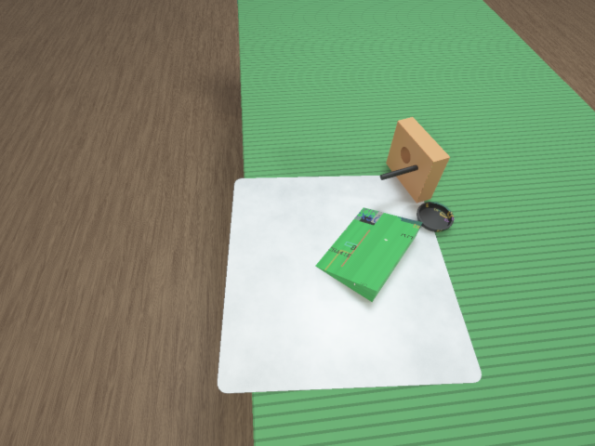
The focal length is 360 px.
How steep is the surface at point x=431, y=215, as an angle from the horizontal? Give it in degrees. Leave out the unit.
0
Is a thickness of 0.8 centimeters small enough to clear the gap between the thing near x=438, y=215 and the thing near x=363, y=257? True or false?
True.
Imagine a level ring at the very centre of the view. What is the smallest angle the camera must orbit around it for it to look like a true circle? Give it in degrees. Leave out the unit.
37
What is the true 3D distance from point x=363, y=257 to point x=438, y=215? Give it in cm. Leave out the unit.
15.6
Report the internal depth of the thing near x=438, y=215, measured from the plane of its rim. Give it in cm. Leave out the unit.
0.9
